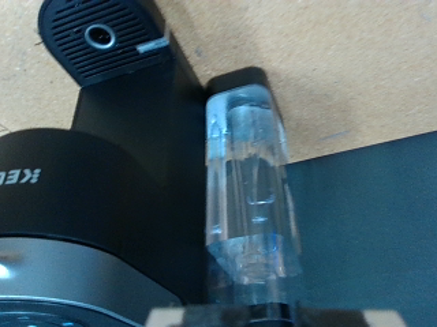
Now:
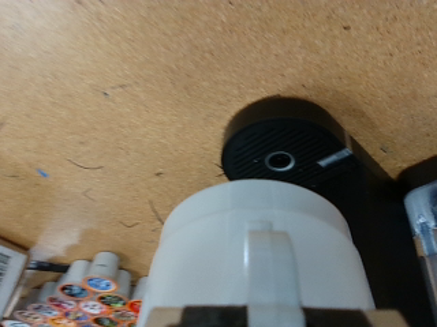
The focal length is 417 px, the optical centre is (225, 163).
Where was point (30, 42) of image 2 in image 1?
out of view
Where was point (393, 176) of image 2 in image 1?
[203, 83]
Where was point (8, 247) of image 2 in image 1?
out of view
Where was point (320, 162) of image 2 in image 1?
[138, 47]
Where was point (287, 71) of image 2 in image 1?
out of view
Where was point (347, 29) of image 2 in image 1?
out of view
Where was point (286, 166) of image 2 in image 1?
[105, 44]
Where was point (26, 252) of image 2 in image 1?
out of view
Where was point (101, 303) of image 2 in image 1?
out of view
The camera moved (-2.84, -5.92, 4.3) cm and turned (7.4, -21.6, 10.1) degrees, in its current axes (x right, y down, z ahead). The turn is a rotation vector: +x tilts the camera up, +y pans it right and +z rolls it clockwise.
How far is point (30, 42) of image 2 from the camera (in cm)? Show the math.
Same point in image 1: out of view, so can't triangulate
Estimated depth ≈ 36.4 cm
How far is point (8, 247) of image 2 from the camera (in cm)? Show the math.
Same point in image 1: out of view, so can't triangulate
Estimated depth ≈ 60.1 cm
